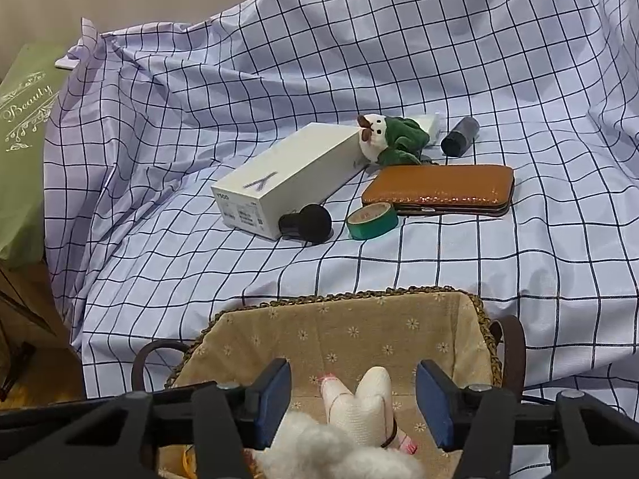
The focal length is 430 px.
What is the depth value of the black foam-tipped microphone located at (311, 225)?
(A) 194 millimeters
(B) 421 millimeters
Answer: B
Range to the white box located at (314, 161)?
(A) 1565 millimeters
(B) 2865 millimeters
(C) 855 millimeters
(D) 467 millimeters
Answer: D
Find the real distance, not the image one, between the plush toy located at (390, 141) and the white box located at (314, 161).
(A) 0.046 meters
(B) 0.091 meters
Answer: B
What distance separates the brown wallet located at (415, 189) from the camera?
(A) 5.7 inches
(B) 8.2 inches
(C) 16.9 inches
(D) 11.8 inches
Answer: C
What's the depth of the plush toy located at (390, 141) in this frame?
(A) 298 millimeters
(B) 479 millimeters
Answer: B
